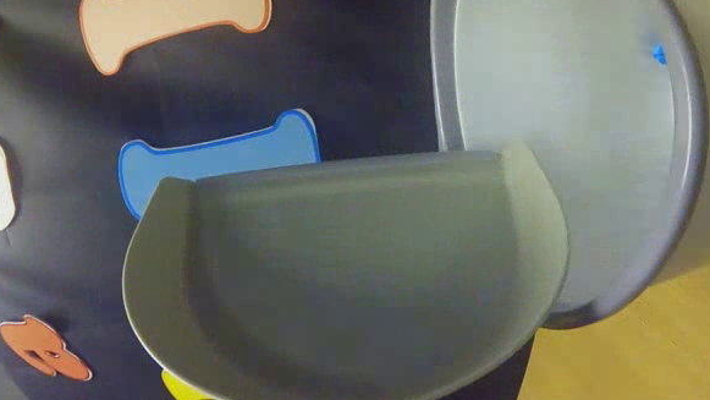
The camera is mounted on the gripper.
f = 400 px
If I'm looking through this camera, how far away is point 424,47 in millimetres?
approx. 531 millimeters
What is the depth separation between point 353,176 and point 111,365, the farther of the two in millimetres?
approx. 386 millimeters
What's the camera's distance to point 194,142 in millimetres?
approx. 524 millimeters
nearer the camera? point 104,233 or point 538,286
point 538,286
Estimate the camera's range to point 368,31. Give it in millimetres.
approx. 519 millimeters
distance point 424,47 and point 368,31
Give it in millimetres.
approx. 85 millimeters
